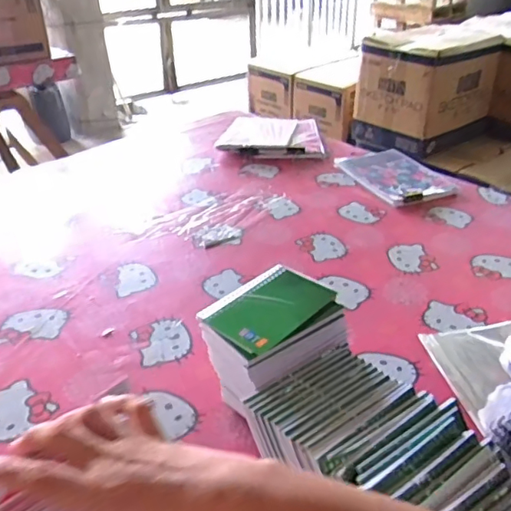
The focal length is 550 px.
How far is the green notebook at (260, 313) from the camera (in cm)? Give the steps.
Edge pixels: (196, 316), (341, 306)
Real size ≈ 15.5 cm
Size in the image = √((341 − 196)² + (316 − 306)²) = 145 px
Depth = focal length × real size ÷ size in the image = 550 × 15.5 ÷ 145 = 58.8 cm
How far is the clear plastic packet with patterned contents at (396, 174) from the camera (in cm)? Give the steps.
Edge pixels: (334, 161), (457, 191)
Real size ≈ 25.8 cm
Size in the image = √((457 − 334)² + (191 − 161)²) = 127 px
Depth = focal length × real size ÷ size in the image = 550 × 25.8 ÷ 127 = 111.7 cm
